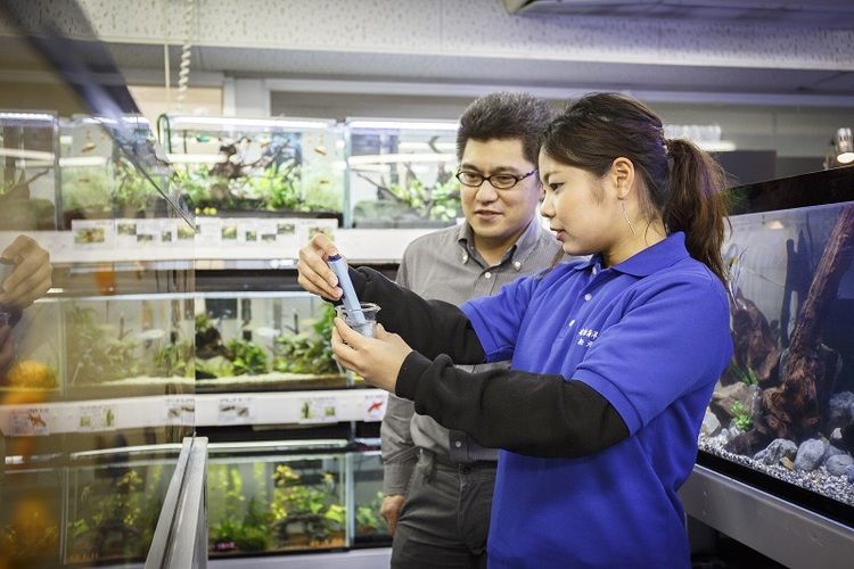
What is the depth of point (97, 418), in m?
0.927
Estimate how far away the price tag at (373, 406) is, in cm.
361.0
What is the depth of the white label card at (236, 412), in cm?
350.6
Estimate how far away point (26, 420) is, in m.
0.651
